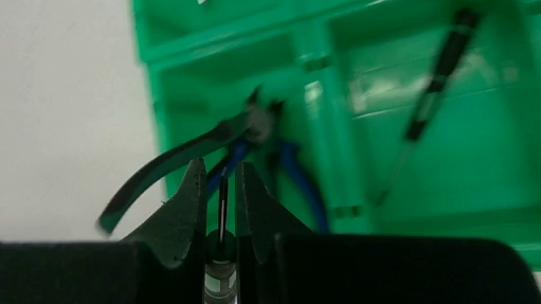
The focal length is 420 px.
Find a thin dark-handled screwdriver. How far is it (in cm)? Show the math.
Location: (468, 19)
Edges: (380, 205), (471, 11)
Size in pixels = sqrt((471 - 380)^2 + (205 - 11)^2) = 214 px
Real size: about 14.6 cm
Depth = focal length * real size / size in pixels = 420 * 14.6 / 214 = 28.7 cm
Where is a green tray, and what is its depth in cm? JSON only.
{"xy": [348, 52], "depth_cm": 31.4}
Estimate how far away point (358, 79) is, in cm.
31.2
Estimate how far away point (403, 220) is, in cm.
29.5
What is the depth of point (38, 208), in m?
0.434
